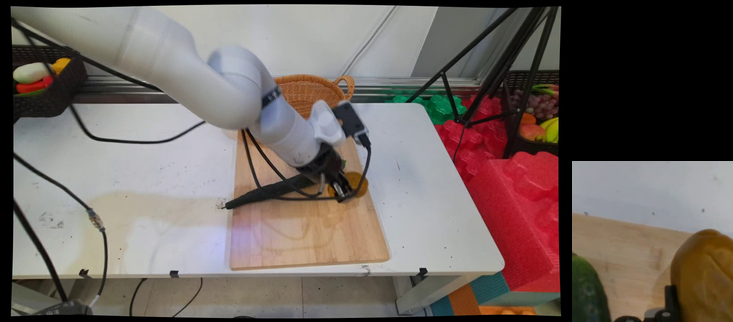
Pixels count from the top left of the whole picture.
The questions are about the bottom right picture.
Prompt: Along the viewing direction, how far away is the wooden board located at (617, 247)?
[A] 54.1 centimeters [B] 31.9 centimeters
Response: [B] 31.9 centimeters

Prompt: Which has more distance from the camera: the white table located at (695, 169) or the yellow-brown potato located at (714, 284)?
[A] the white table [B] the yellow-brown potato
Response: [A] the white table

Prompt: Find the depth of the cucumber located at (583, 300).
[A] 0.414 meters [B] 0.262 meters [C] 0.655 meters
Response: [B] 0.262 meters

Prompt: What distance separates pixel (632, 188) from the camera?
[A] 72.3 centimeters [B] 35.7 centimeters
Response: [B] 35.7 centimeters

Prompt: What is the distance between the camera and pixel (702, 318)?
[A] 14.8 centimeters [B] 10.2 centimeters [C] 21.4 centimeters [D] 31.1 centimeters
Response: [A] 14.8 centimeters

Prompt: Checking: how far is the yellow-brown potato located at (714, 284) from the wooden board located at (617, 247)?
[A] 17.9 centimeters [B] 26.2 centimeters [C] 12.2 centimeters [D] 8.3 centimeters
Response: [A] 17.9 centimeters

